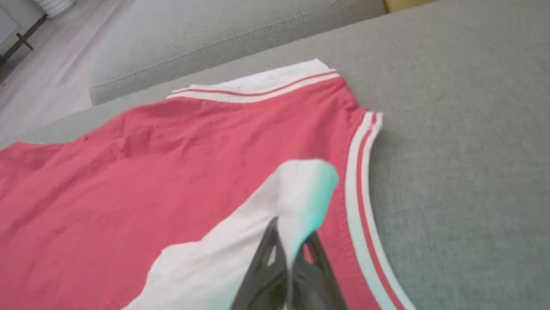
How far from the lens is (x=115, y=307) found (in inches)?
7.35

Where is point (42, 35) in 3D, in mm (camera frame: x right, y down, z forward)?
(-1958, -995, 2793)

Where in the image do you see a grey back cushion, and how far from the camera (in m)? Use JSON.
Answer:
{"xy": [234, 16], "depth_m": 0.539}

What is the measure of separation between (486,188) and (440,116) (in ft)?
0.20

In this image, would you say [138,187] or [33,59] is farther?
[33,59]

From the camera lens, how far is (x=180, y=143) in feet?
0.86

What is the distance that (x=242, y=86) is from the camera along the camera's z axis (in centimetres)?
28.8

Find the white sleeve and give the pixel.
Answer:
[234,263]

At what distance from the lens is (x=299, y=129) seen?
0.23 meters

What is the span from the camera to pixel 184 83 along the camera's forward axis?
1.264 feet

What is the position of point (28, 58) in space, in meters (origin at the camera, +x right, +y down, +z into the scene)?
(-1.832, -0.715, 2.451)

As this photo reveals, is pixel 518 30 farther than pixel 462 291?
Yes

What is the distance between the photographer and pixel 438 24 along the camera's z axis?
0.29 metres

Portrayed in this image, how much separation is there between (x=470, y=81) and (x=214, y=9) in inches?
18.09

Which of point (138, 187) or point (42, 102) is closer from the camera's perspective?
point (138, 187)

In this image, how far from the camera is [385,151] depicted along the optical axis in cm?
20.1

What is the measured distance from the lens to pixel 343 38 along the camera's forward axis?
0.33 meters

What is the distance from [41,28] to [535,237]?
3.81 m

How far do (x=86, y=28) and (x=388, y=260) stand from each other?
9.133ft
